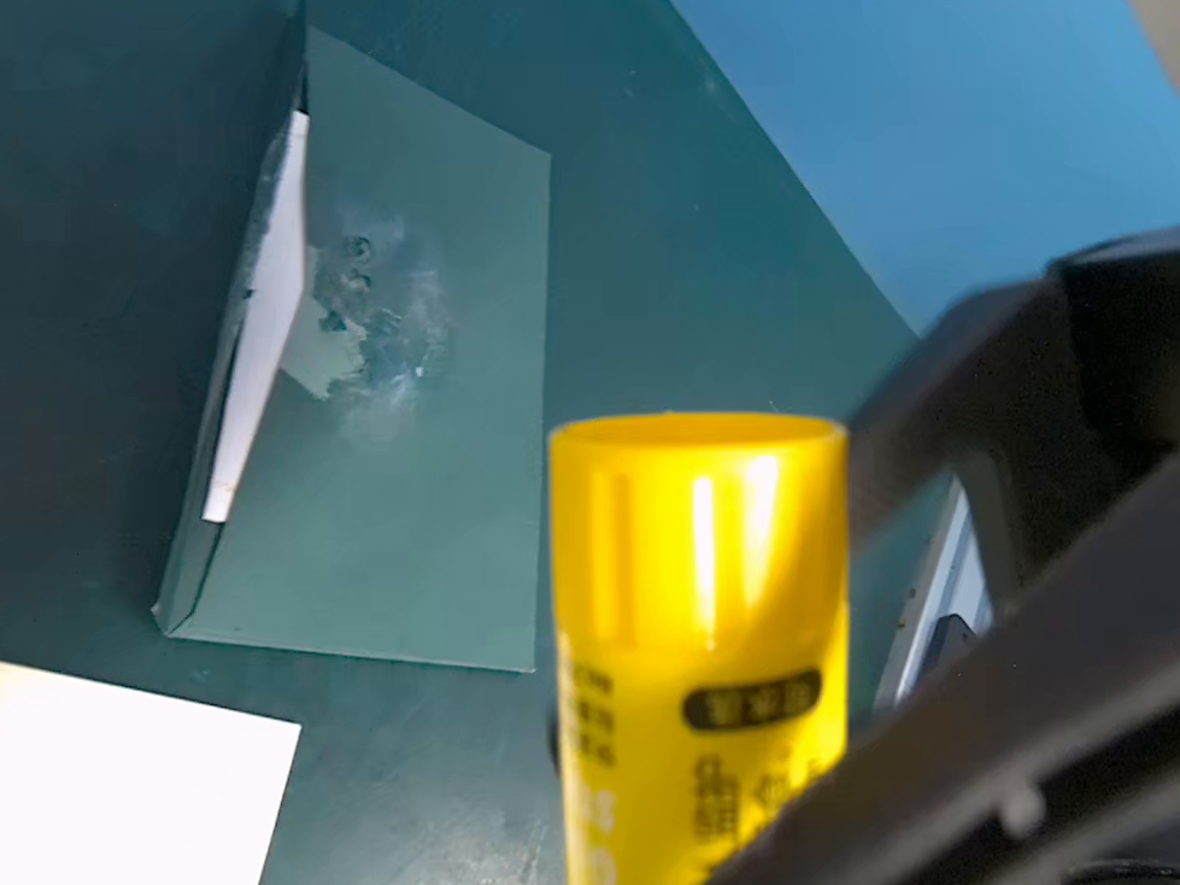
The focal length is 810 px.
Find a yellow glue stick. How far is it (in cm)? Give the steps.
Location: (697, 509)
Edge pixels: (558, 698), (845, 689)
Size in pixels = √((845 − 558)² + (698 − 689)²) = 287 px
Real size ≈ 2.8 cm
Depth = focal length × real size / size in pixels = 810 × 2.8 / 287 = 7.9 cm
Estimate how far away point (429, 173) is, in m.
0.312
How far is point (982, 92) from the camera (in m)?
0.459
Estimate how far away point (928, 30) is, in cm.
45.3
